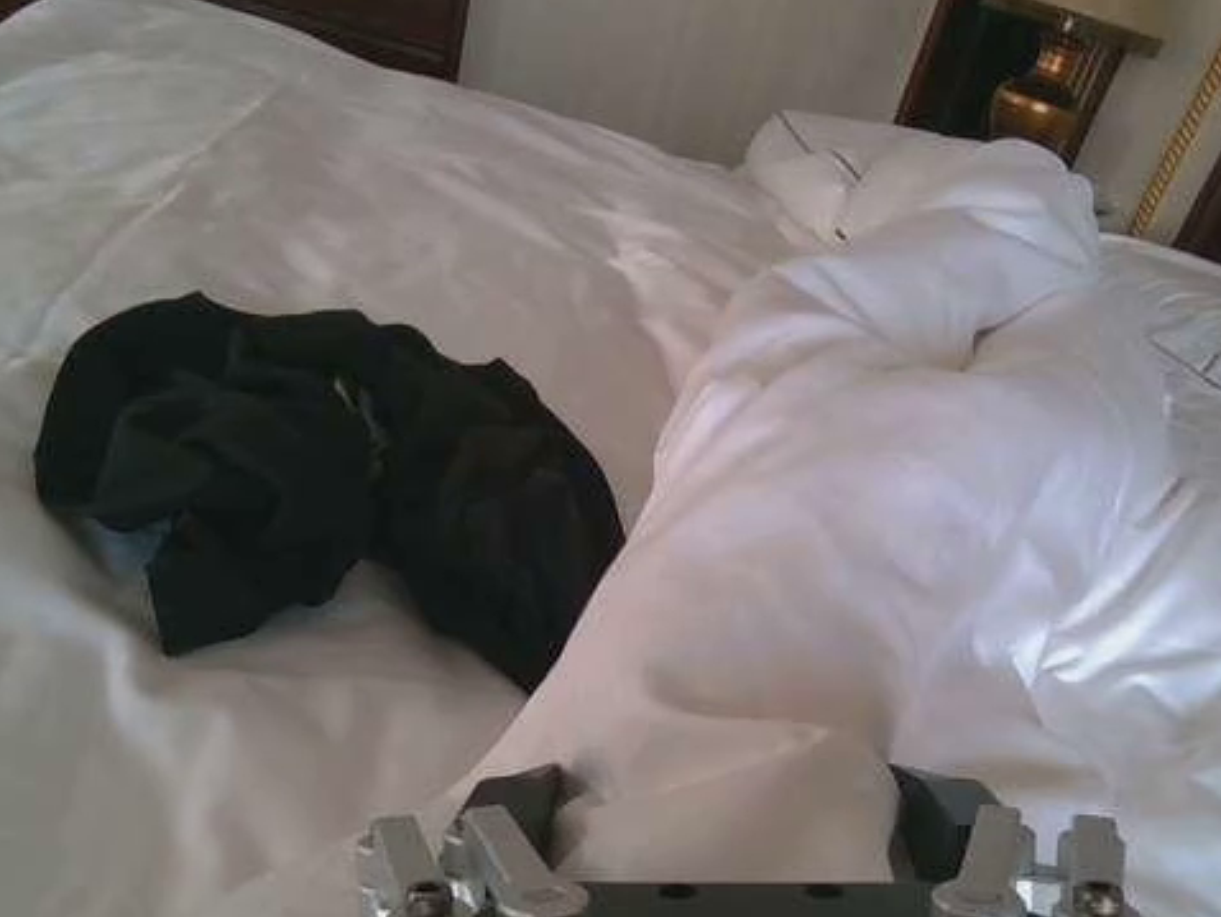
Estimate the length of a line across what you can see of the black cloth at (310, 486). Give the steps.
True size ≈ 26.8 cm
Opposite edges: (34, 458), (616, 517)
Size in the image = √((616 − 34)² + (517 − 458)²) = 585 px
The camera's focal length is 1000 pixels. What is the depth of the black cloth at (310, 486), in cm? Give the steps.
Depth = focal length × true size ÷ size in the image = 1000 × 26.8 ÷ 585 = 45.8 cm
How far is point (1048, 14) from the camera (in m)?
2.266
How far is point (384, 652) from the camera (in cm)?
40.7
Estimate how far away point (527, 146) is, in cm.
126.4
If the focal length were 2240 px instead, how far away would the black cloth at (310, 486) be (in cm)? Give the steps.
Depth = focal length × true size ÷ size in the image = 2240 × 26.8 ÷ 585 = 102.6 cm
